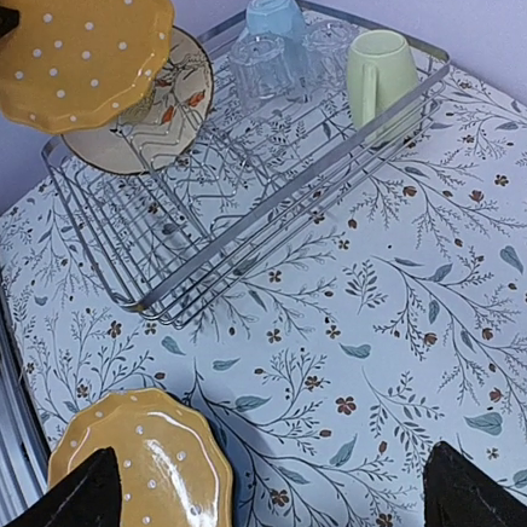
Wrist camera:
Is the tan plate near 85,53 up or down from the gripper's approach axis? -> Shift up.
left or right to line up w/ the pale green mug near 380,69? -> Right!
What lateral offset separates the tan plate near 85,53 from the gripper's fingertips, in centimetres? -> Roughly 17.3 cm to the left.
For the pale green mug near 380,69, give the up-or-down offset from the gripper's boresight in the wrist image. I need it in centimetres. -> It's 10.1 cm up.
